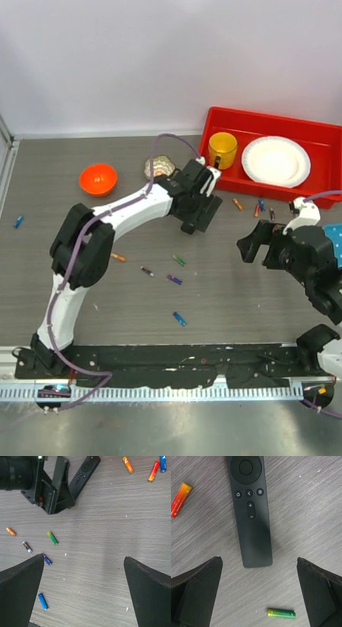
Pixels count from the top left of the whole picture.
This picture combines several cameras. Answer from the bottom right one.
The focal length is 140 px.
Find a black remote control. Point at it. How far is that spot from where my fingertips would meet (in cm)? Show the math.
Where the fingertips would meet: at (259, 559), depth ≈ 14.9 cm
Black remote control: at (251, 509), depth ≈ 15.4 cm
Ahead = object depth − fingertip depth = 15.4 − 14.9 = 0.5 cm
Right of the fingertips ≈ -0.9 cm
Down from the fingertips ≈ -5.4 cm
Distance = √(ahead² + right² + down²) = √(0.5² + (-0.9)² + (-5.4)²) = 5.5 cm
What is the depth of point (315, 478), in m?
0.157
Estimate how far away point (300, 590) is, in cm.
20.6
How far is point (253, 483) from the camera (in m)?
0.146
